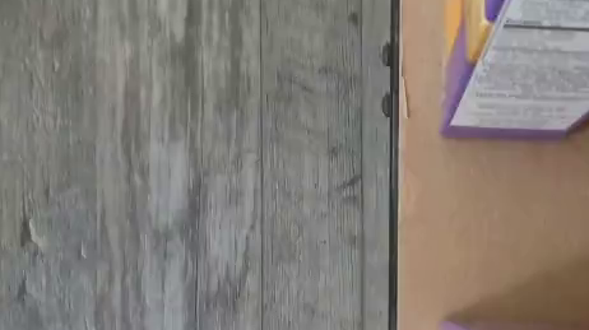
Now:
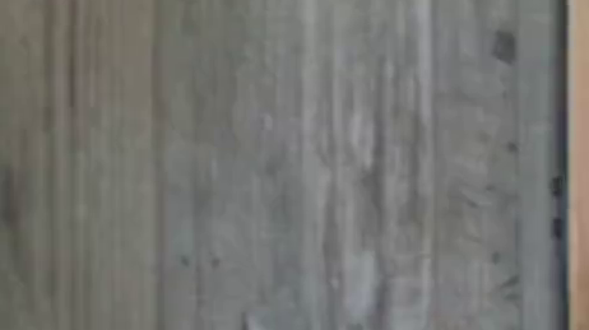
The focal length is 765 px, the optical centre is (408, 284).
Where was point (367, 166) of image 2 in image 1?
[178, 37]
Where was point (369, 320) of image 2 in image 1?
[179, 227]
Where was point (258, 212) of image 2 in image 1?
[42, 92]
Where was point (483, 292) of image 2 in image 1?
[319, 194]
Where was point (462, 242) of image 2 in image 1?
[293, 134]
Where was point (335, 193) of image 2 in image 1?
[138, 70]
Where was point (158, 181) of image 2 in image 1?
out of view
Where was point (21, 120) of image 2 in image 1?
out of view
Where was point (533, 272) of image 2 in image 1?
[378, 170]
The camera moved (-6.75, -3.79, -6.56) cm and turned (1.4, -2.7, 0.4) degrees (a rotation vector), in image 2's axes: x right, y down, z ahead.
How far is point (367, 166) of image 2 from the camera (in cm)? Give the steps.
In image 1: (178, 37)
Lens distortion: small
Without the rotation = (178, 37) rotated by (-1.4, 2.7, -0.4) degrees = (217, 62)
Parallax in x = 217 − 367 = -150 px
Pixels from centre = 217 − 408 = -191 px
Depth = (focal length × move right − pixels from centre × move ahead) ÷ parallax = (765 × (-6.75) − (-191) × (-6.56)) ÷ (-150) = (-5163.75 − 1252.96) ÷ (-150) = -6416.71 ÷ (-150) = 42.8 cm
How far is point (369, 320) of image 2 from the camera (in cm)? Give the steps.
In image 1: (179, 227)
Lens distortion: small
Without the rotation = (179, 227) rotated by (-1.4, 2.7, -0.4) degrees = (218, 248)
Parallax in x = 218 − 369 = -151 px
Pixels from centre = 218 − 408 = -190 px
Depth = (focal length × move right − pixels from centre × move ahead) ÷ parallax = (765 × (-6.75) − (-190) × (-6.56)) ÷ (-151) = (-5163.75 − 1246.4) ÷ (-151) = -6410.15 ÷ (-151) = 42.5 cm
